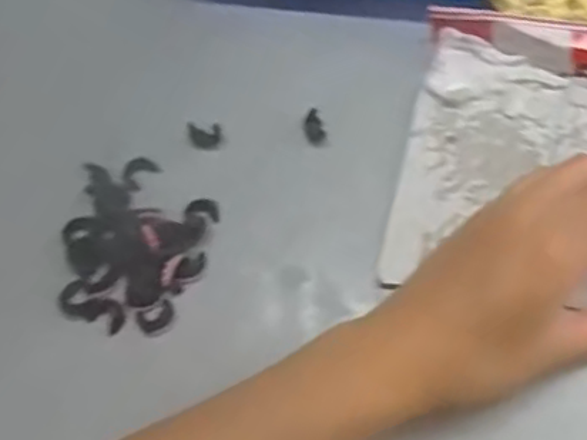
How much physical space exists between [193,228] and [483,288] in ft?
0.479

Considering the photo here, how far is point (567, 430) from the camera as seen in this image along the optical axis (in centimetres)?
31.9

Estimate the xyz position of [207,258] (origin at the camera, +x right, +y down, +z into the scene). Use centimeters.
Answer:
(-3.4, 1.6, 38.7)

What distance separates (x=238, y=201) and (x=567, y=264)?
165 millimetres

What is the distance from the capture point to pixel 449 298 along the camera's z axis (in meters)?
0.305

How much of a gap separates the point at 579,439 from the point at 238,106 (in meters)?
0.223

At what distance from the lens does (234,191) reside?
398 mm

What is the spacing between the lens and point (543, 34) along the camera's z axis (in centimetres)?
36.4

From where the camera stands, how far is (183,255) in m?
0.381

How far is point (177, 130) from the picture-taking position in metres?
0.417

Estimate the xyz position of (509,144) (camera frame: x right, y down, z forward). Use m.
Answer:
(0.102, -0.035, 0.371)

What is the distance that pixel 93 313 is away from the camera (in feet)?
1.268

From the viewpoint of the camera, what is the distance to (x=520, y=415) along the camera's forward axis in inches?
12.62

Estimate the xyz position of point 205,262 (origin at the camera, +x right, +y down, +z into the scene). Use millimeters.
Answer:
(-35, 18, 385)

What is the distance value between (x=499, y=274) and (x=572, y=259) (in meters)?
0.028

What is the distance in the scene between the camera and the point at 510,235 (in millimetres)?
296
